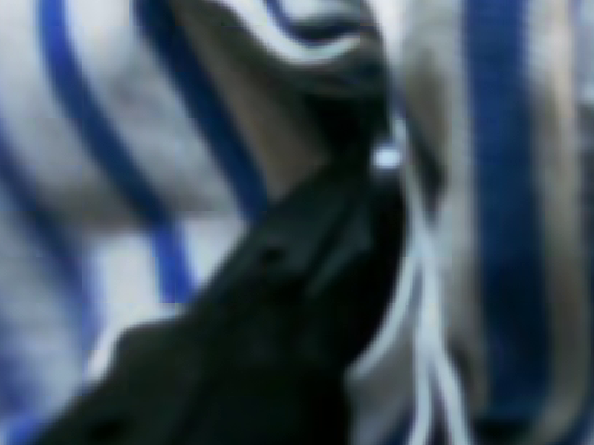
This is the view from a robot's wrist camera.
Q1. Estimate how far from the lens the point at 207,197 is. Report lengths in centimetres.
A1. 14.6 cm

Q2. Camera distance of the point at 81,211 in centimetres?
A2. 15.5 cm

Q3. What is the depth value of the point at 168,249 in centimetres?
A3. 14.9 cm

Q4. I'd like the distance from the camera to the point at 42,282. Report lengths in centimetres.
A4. 15.5 cm

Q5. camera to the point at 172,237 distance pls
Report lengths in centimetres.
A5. 14.9 cm

